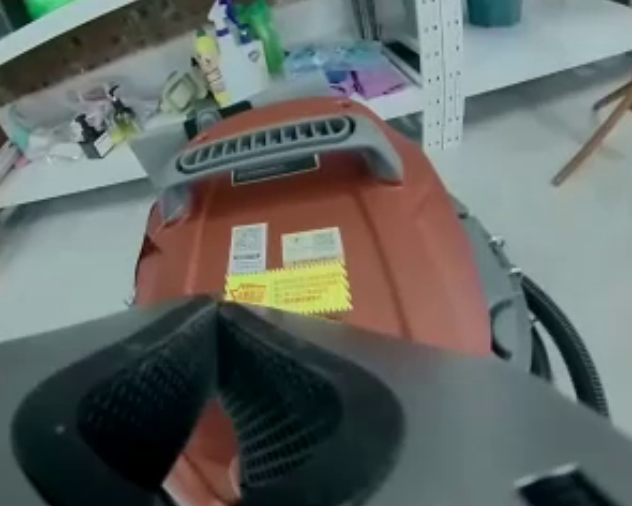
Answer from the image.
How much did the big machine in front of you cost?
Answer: I can't tell its price from the picture.
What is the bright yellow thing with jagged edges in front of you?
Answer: It's a yellow label with printing on it.
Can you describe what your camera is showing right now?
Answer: My black gripper fingers are in front of a large reddish-orange machine with a grey handle and labels on it, with white shelves holding bottles and other items behind it on a pale floor.
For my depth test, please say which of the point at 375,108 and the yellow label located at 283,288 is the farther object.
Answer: the point at 375,108
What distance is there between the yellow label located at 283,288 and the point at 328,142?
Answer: 7.9 cm
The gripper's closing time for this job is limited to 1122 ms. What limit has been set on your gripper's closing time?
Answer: The closing time is limited to 1122 ms.
